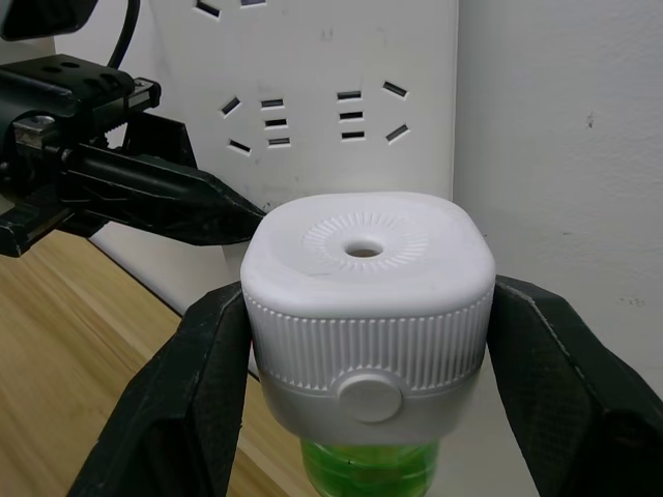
the mosquito repellent heater at (368, 294) camera distance (centimeters): 8
point (98, 83) distance from viewpoint (centimeters): 15
point (225, 302) camera range (centimeters): 8
point (209, 68) depth value (centimeters): 11
the green liquid bottle at (372, 470) depth value (centimeters): 10
measured depth of point (280, 105) (centimeters): 12
depth to point (535, 456) (centimeters): 7
camera depth of point (561, 353) (centimeters): 7
